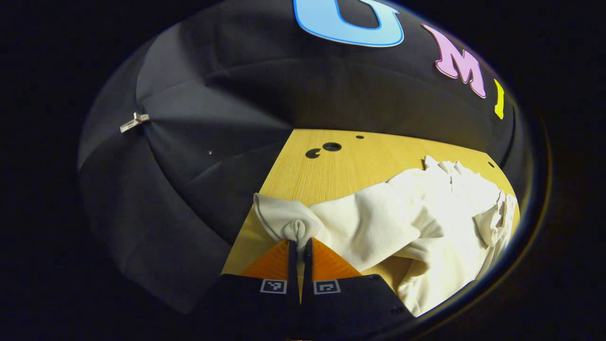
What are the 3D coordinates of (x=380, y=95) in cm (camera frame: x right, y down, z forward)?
(22.9, -25.9, 34.0)

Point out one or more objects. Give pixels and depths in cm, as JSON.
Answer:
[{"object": "garment", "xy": [416, 213], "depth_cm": 18.0}, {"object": "table", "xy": [341, 166], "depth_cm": 34.7}]

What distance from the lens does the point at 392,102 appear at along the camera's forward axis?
1.143 ft

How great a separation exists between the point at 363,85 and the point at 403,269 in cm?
46.7

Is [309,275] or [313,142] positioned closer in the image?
[309,275]

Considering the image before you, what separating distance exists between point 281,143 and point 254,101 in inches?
7.45

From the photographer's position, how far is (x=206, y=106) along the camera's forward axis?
1.084 feet

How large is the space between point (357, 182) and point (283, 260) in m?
0.248

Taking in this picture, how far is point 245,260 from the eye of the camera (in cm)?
16.9

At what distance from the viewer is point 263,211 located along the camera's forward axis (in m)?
0.162

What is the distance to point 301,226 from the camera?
14.3 cm

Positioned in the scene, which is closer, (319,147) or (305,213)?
(305,213)

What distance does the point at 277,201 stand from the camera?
6.97 inches

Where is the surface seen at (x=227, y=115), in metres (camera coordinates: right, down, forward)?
(-0.216, -0.195, 0.378)

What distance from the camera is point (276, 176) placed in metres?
0.326

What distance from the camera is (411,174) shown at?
0.282m

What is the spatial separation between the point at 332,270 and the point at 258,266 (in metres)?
0.050

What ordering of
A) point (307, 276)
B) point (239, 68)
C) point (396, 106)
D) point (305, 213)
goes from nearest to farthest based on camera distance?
point (307, 276)
point (305, 213)
point (239, 68)
point (396, 106)
